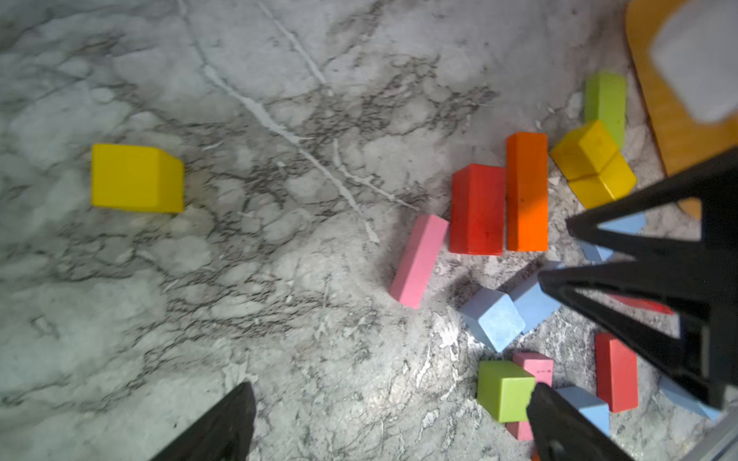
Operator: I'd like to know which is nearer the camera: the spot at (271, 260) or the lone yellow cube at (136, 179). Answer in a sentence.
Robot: The lone yellow cube at (136, 179) is closer to the camera.
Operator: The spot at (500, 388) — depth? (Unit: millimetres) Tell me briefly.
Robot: Depth: 188 mm.
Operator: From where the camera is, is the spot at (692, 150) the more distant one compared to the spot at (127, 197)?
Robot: Yes
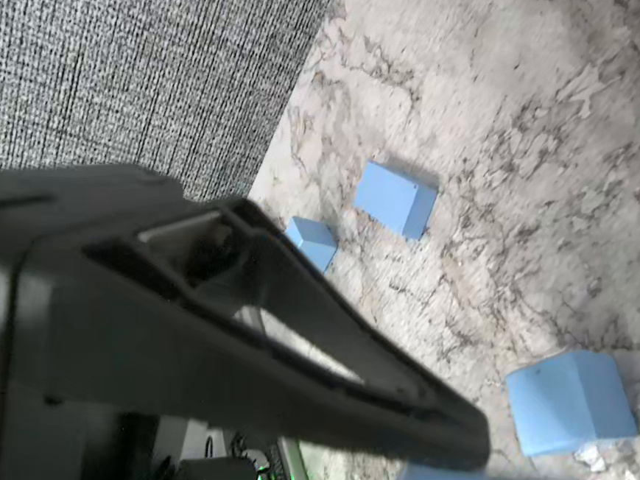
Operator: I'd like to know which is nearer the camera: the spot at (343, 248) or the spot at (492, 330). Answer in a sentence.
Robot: The spot at (492, 330) is closer to the camera.
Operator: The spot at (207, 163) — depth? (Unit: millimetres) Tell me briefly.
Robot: Depth: 585 mm.
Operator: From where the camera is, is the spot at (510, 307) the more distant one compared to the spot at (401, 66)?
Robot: No
